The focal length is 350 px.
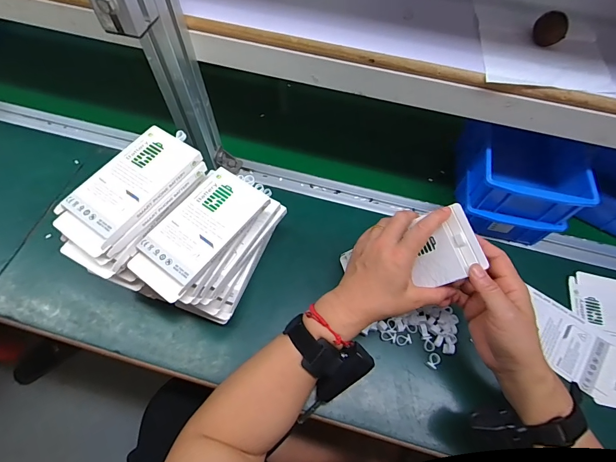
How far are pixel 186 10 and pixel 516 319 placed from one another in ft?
2.184

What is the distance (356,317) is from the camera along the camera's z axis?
0.355 m

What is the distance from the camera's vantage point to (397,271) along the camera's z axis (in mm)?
350

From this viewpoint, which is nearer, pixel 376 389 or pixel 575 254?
pixel 376 389

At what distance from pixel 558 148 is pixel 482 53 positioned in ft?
0.608

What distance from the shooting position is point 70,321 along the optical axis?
44.9 centimetres

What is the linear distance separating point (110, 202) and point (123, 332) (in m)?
0.183

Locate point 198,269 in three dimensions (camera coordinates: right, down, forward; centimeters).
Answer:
(-11.2, 3.9, 35.7)

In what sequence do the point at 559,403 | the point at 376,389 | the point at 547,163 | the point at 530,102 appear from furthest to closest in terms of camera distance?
the point at 547,163, the point at 376,389, the point at 530,102, the point at 559,403

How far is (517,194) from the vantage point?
0.421 metres

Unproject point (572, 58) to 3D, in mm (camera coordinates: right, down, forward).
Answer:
(280, -182, 365)

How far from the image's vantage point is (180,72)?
0.410 m

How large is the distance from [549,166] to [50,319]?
69.6 centimetres

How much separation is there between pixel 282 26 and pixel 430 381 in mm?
585

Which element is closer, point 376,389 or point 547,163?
point 376,389

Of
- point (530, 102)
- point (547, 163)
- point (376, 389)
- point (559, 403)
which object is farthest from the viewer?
point (547, 163)

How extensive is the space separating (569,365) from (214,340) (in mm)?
444

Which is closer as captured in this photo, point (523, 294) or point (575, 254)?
point (523, 294)

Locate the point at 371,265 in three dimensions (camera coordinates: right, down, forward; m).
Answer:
(0.066, 0.036, 0.363)

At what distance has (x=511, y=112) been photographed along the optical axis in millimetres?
382

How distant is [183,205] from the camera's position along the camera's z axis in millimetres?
394

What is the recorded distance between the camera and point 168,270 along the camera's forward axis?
35.8 cm

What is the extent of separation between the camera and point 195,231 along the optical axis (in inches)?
14.89
